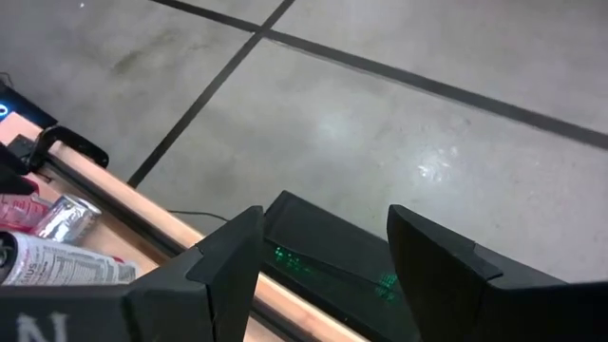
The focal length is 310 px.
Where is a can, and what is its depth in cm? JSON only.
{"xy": [70, 218], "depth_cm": 38.8}
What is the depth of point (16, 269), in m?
0.24
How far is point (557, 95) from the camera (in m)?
1.31
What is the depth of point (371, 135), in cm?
139.8
